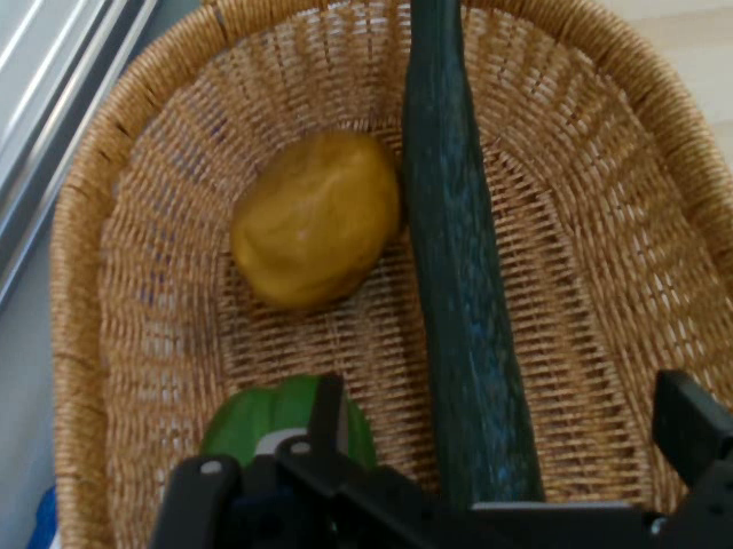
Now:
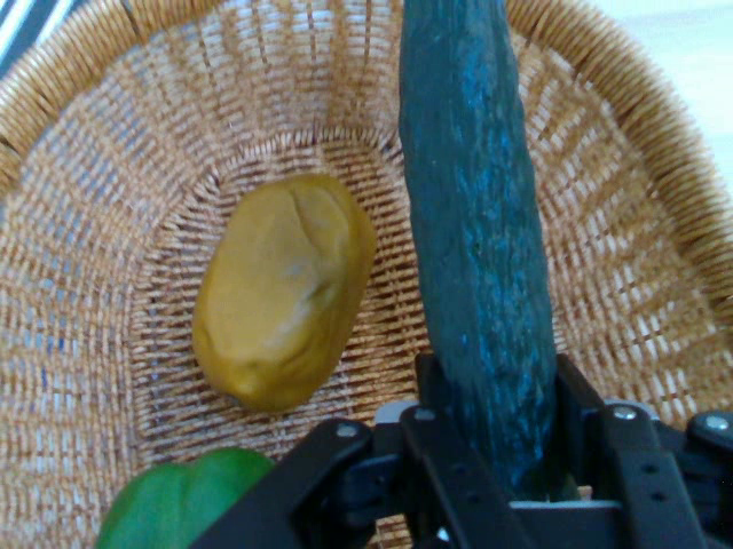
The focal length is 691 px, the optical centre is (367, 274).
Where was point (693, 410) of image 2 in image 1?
[701, 352]
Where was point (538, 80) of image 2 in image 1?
[565, 74]
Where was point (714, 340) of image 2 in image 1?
[717, 290]
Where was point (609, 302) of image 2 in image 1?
[629, 263]
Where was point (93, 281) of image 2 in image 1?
[185, 247]
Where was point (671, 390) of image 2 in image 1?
[683, 336]
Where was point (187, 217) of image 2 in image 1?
hidden
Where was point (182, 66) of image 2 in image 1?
[260, 67]
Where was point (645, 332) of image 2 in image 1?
[660, 287]
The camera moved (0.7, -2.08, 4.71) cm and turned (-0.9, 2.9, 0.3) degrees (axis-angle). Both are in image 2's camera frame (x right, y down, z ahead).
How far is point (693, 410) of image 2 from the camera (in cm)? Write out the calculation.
Same point in image 1: (701, 352)
Lens distortion: small
With the camera's turn undone = (701, 352) rotated by (0.9, -2.9, -0.3) degrees = (659, 338)
Parallax in y = 338 - 410 = -72 px
Pixels from centre = 338 - 274 = 64 px
Depth = (focal length * move down - pixels from centre * move ahead) / parallax = (691 * (-2.08) - 64 * 4.71) / (-72) = (-1437.28 - 301.44) / (-72) = -1738.72 / (-72) = 24.1 cm
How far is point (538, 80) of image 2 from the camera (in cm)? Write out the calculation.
Same point in image 1: (565, 74)
Lens distortion: small
With the camera's turn undone = (565, 74) rotated by (0.9, -2.9, -0.3) degrees = (527, 64)
Parallax in y = 64 - 80 = -16 px
Pixels from centre = 64 - 274 = -210 px
Depth = (focal length * move down - pixels from centre * move ahead) / parallax = (691 * (-2.08) - (-210) * 4.71) / (-16) = (-1437.28 - (-989.1)) / (-16) = -448.18 / (-16) = 28.0 cm
